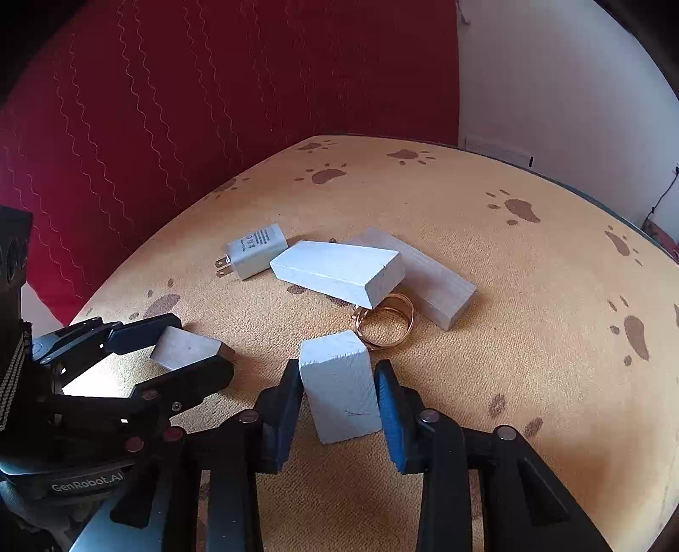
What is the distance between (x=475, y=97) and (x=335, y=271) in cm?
151.1

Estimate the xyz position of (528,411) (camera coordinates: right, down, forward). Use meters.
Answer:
(0.097, 0.057, 0.100)

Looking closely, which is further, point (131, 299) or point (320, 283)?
point (131, 299)

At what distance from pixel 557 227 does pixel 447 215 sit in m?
0.121

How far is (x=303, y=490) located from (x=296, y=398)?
0.047 m

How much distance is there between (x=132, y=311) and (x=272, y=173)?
249mm

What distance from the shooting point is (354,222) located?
0.214 m

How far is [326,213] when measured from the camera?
229 millimetres

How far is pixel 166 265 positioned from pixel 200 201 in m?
0.136

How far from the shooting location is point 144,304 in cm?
19.0

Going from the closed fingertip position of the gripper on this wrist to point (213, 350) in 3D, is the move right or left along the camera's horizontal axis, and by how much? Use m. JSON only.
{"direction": "left", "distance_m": 0.070}

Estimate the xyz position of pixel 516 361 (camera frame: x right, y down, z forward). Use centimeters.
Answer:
(9.7, 3.4, 11.9)

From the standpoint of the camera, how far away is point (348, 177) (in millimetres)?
274

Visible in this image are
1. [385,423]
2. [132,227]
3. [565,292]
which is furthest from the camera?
[132,227]

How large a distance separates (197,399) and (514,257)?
22.2 centimetres

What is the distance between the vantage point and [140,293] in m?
0.200

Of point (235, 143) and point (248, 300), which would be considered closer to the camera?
point (248, 300)

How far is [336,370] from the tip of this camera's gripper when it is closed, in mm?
24

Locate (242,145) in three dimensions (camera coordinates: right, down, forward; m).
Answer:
(-0.156, -0.243, 0.340)

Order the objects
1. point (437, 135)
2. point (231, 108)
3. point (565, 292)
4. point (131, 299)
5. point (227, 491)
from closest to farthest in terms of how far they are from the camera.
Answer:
point (227, 491)
point (565, 292)
point (131, 299)
point (231, 108)
point (437, 135)

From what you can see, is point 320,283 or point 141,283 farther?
point 141,283

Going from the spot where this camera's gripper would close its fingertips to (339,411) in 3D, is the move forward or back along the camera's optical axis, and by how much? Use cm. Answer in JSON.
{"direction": "back", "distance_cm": 2.2}

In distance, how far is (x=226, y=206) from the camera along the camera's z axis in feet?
0.914

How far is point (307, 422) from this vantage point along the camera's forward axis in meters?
0.117

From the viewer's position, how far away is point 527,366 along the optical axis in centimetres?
11.5

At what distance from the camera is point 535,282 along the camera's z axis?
0.149 meters

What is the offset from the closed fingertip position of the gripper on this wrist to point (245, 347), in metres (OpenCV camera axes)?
(-0.059, -0.008, 0.020)
